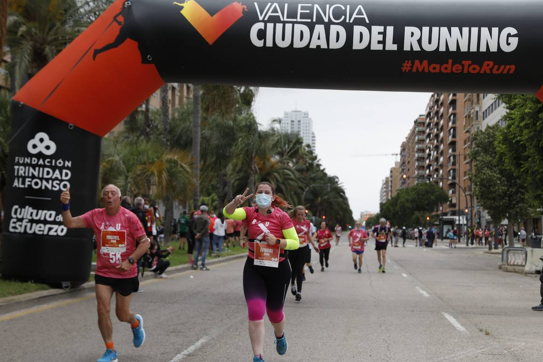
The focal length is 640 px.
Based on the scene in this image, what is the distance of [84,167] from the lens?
38.0 feet

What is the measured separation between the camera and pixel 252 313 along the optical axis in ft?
20.3

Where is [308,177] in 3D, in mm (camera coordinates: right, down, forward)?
(4482, -423, 78257)

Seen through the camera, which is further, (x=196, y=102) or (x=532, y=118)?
(x=196, y=102)

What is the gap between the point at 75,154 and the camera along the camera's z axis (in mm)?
11386

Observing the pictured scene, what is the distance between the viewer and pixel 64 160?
11330 millimetres

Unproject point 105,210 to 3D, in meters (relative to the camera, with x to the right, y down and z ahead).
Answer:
(-1.75, 0.31, 6.72)

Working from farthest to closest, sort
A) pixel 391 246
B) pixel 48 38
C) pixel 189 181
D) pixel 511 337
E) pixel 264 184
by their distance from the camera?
pixel 391 246 → pixel 189 181 → pixel 48 38 → pixel 511 337 → pixel 264 184

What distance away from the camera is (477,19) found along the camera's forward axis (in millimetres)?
10571

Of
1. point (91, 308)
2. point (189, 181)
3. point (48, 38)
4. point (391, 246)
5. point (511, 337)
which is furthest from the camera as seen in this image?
point (391, 246)

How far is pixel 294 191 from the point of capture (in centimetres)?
5296

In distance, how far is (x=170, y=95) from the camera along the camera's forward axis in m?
68.3

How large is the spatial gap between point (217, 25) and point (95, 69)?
2.20m

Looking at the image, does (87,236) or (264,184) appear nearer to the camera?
(264,184)

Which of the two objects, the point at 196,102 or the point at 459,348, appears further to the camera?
the point at 196,102

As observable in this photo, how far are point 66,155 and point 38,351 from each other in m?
4.96

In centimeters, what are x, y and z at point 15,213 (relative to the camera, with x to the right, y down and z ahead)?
(-453, 57, 1130)

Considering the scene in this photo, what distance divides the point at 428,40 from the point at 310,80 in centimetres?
209

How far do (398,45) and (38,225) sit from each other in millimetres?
6929

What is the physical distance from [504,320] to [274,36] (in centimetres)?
591

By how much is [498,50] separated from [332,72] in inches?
108

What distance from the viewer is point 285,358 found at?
7.00 meters

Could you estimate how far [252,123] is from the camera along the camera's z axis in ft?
135
